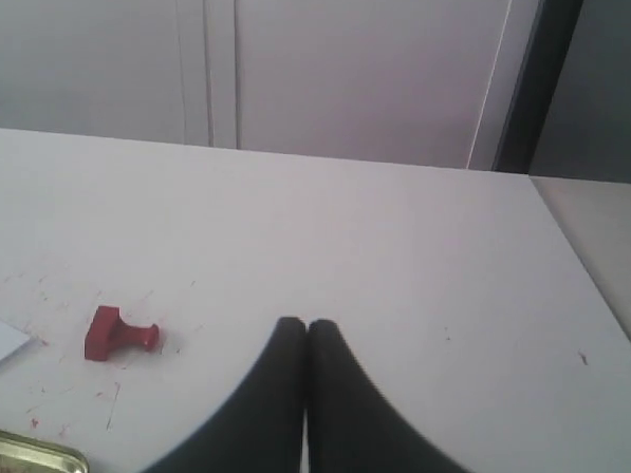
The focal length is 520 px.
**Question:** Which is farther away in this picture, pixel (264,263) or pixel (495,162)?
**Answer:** pixel (495,162)

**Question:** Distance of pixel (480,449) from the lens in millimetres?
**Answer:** 360

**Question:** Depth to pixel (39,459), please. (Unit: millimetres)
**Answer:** 341

